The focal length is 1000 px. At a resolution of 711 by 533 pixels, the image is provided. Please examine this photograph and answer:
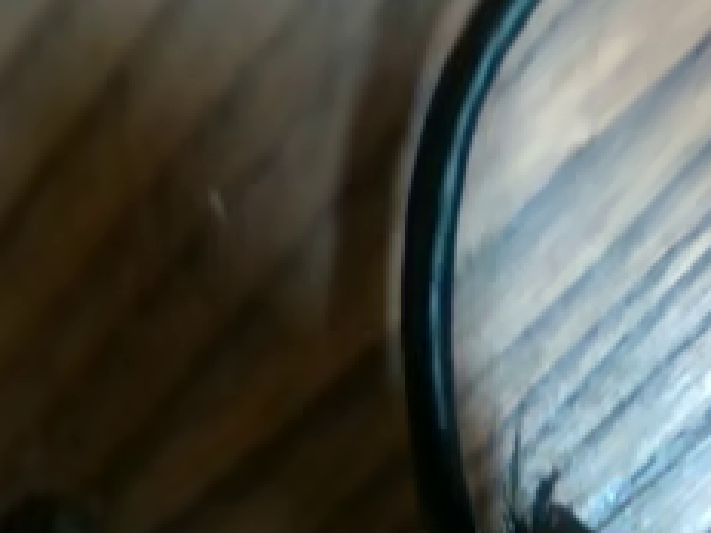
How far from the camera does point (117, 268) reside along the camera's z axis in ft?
0.302

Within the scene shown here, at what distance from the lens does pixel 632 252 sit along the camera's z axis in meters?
0.100

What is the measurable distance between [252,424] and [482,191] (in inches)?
1.25

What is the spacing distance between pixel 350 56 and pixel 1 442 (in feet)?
0.162

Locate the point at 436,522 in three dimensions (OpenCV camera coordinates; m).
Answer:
(0.008, 0.026, 0.104)

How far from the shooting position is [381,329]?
98mm

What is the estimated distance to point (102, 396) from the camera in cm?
9.5

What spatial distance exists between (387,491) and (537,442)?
0.053 feet

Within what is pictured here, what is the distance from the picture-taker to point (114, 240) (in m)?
0.091

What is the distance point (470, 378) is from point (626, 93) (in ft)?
0.104

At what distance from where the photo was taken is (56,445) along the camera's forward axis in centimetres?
9.6

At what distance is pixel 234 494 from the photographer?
0.328 feet

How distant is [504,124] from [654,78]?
0.015 meters

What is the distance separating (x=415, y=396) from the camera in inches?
3.92

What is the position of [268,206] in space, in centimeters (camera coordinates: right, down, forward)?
(-0.8, -0.6, 9.3)

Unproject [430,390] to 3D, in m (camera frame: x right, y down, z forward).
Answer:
(0.007, 0.012, 0.099)

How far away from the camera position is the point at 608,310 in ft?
0.331

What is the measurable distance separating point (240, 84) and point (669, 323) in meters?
0.049
